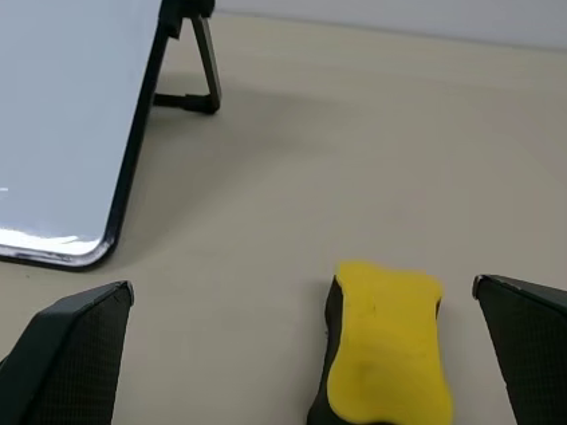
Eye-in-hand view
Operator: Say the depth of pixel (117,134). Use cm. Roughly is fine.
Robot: Approx. 22 cm
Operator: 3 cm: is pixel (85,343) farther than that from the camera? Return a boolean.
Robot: True
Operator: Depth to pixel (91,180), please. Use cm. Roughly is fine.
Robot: Approx. 21 cm
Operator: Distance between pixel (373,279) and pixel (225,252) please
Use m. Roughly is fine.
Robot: Approx. 0.06 m
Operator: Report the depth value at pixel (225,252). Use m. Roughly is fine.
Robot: Approx. 0.22 m
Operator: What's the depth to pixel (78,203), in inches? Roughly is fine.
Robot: Approx. 8 in
